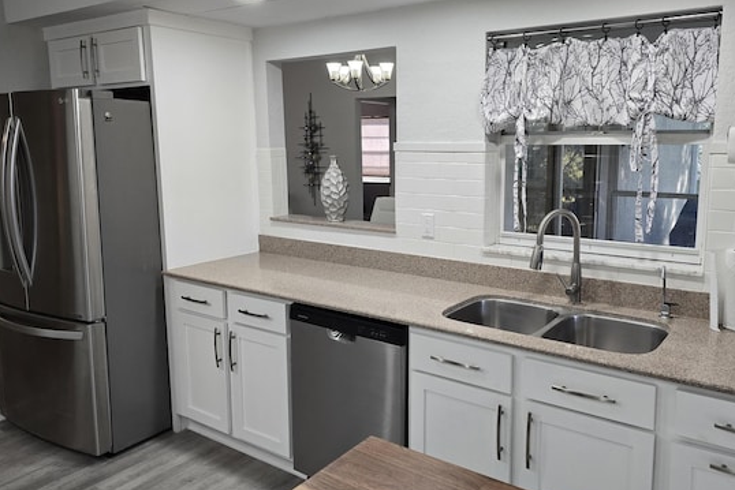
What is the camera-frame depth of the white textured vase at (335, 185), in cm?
327.5
